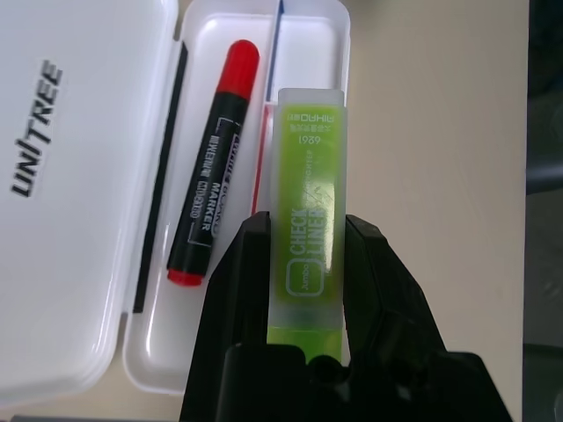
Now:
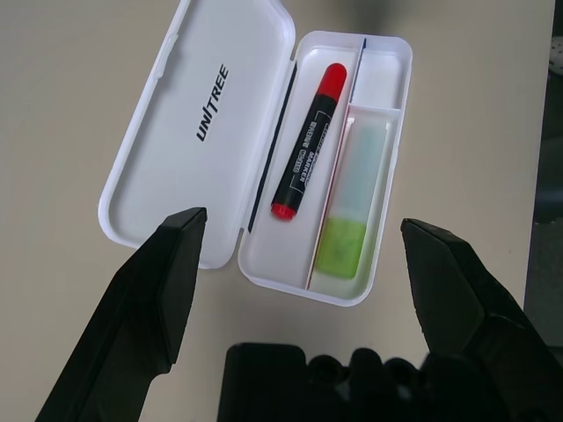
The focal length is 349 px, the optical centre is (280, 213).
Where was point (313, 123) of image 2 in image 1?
[214, 138]
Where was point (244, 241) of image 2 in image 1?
[131, 330]
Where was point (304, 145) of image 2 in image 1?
[204, 174]
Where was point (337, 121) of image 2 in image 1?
[253, 128]
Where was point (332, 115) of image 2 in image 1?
[244, 120]
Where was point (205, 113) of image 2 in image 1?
[24, 150]
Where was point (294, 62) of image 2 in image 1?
[180, 43]
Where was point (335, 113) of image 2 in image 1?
[248, 116]
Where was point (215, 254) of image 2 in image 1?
[82, 369]
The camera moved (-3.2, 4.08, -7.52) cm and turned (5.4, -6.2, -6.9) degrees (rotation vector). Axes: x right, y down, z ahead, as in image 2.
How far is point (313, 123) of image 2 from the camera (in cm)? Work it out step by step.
Match in image 1: (214, 138)
Lens distortion: small
With the camera's turn undone = (214, 138) rotated by (-5.4, 6.2, 6.9) degrees = (260, 168)
Parallax in x = 260 - 313 = -53 px
Pixels from centre = 260 - 280 = -20 px
Depth = (focal length · move right - pixels from centre · move ahead) / parallax = (349 · (-3.2) - (-20) · (-7.52)) / (-53) = (-1116.8 - 150.4) / (-53) = -1267.2 / (-53) = 23.9 cm
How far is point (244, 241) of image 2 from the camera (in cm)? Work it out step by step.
Match in image 1: (131, 330)
Lens distortion: small
With the camera's turn undone = (131, 330) rotated by (-5.4, 6.2, 6.9) degrees = (155, 345)
Parallax in y = 345 - 241 = 104 px
Pixels from centre = 345 - 213 = 132 px
Depth = (focal length · move down - pixels from centre · move ahead) / parallax = (349 · 4.08 - 132 · (-7.52)) / 104 = (1423.92 - (-992.64)) / 104 = 2416.56 / 104 = 23.2 cm
